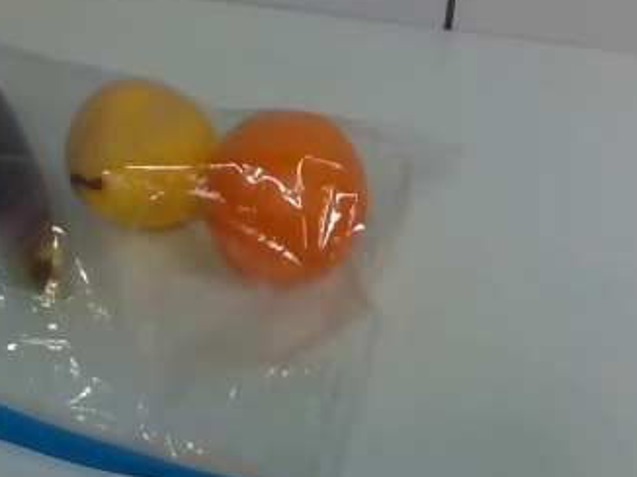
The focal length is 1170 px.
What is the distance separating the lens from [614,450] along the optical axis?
0.478 meters

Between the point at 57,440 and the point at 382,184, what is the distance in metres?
0.223

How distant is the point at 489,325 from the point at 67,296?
0.192 m

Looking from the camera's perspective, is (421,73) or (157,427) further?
(421,73)

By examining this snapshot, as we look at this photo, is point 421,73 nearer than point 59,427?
No

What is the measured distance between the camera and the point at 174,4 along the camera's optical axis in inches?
29.15

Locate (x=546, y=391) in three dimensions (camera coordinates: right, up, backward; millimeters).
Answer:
(95, -65, -502)

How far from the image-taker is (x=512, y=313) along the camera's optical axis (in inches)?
21.16

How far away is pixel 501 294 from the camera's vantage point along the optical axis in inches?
21.50

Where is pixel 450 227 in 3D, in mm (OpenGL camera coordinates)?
(64, 5, -582)

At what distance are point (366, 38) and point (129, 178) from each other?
0.762 ft

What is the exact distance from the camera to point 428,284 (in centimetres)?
55.1

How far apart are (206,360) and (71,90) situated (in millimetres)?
226

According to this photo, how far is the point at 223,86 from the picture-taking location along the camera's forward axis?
673 mm

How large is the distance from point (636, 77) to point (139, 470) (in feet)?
1.236

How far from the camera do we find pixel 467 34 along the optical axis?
2.351 ft

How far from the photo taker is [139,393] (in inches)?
19.45

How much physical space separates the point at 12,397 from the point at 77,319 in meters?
0.052

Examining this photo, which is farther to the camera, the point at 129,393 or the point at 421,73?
the point at 421,73

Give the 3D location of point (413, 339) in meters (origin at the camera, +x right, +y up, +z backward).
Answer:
(0.042, -0.044, -0.523)

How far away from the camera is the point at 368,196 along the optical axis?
60.0 cm
